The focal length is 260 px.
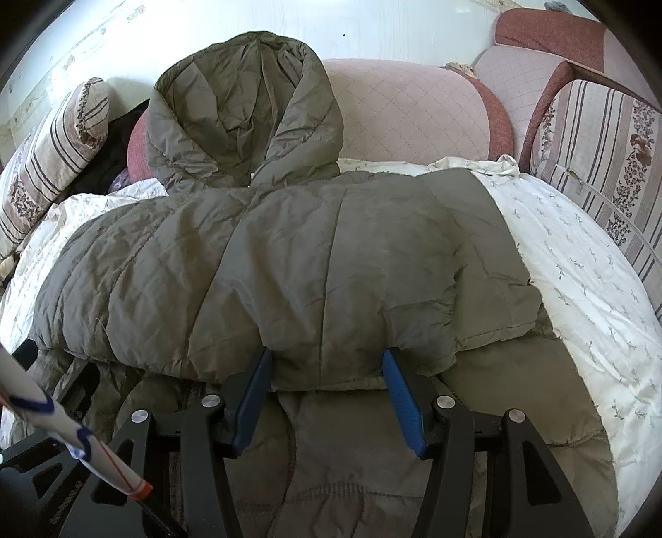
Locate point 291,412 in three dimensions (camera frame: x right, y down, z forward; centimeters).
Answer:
(-1.9, 6.6, 12.0)

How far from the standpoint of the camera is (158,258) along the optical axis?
5.66 inches

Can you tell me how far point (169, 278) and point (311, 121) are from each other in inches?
10.10

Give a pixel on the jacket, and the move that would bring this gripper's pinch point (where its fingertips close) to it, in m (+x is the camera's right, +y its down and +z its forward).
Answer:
(493, 276), offset (0.110, -0.043, 0.015)

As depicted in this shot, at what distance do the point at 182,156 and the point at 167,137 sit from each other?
3.8 cm

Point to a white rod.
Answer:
(62, 426)

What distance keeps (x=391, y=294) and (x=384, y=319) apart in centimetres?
1.3

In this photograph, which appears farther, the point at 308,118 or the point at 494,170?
the point at 494,170

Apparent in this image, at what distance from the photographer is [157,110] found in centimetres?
21.5

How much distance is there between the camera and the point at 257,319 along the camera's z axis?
0.399ft

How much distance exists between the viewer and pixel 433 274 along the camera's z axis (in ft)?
0.41

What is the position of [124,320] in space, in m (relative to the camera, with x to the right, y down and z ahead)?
(-0.122, 0.021, 0.116)

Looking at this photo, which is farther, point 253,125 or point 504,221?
point 253,125

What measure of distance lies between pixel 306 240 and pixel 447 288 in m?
0.09

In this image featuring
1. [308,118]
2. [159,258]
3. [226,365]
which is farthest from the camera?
[308,118]

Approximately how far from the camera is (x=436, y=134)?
1.170ft

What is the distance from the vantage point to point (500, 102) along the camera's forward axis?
368 millimetres

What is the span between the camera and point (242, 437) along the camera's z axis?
0.06 metres

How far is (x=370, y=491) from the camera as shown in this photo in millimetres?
89
